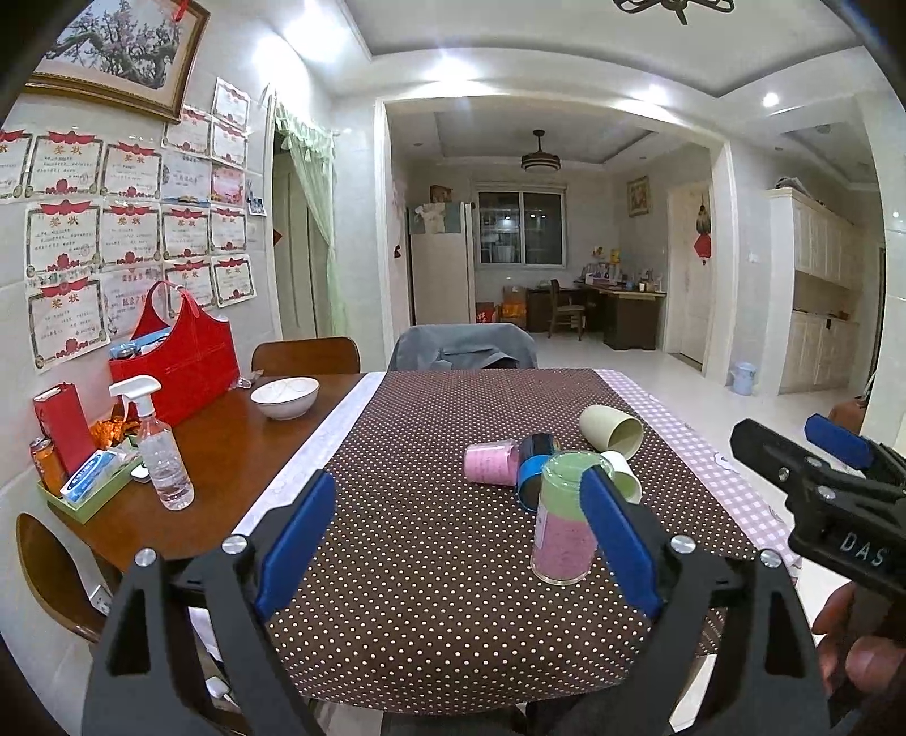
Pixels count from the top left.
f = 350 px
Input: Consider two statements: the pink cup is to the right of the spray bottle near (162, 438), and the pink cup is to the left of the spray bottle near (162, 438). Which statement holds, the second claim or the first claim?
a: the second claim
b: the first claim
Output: b
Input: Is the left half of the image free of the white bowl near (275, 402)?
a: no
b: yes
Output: a
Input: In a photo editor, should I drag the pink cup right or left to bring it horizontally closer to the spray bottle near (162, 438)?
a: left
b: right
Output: a
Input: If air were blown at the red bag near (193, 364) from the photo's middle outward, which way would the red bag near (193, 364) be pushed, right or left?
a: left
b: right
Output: a
